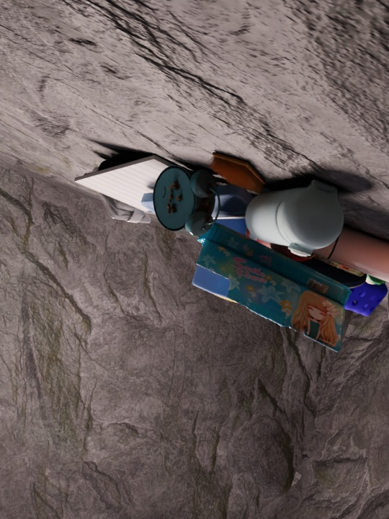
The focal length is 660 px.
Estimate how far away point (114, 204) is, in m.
1.152
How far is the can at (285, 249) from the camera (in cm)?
102.5
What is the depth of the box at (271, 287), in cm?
92.6
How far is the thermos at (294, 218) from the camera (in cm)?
75.2
